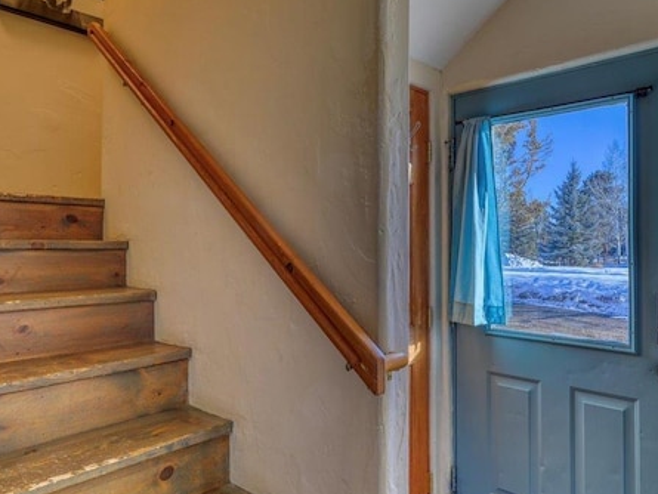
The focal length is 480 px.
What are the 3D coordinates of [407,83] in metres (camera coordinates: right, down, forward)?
(0.18, -0.37, 1.05)

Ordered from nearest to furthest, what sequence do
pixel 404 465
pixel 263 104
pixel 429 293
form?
pixel 404 465
pixel 263 104
pixel 429 293

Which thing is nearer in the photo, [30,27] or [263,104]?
[263,104]

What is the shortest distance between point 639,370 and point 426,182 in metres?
1.10

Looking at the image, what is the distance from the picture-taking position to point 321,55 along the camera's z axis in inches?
44.1

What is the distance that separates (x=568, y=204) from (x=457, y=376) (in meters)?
0.90

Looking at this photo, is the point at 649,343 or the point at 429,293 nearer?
the point at 649,343

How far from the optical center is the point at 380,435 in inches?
40.3

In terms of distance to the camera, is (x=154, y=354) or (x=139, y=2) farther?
(x=139, y=2)

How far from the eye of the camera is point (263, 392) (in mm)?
1270

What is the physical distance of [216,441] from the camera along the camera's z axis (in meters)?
1.32

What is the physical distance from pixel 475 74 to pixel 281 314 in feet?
4.78

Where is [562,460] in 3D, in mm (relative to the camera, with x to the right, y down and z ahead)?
(917, 837, 1828)

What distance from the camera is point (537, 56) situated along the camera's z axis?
1853 mm

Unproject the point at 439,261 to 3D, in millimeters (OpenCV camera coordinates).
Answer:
(511, 64, 2159)

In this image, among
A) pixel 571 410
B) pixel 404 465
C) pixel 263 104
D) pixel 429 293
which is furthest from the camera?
pixel 429 293

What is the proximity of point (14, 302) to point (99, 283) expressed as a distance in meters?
0.38

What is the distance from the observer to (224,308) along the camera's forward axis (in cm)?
138

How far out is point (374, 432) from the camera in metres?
1.03

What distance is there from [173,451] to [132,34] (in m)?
1.41

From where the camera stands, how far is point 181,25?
1.52 m

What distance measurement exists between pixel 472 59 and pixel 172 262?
151 centimetres

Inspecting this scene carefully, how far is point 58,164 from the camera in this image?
94.2 inches
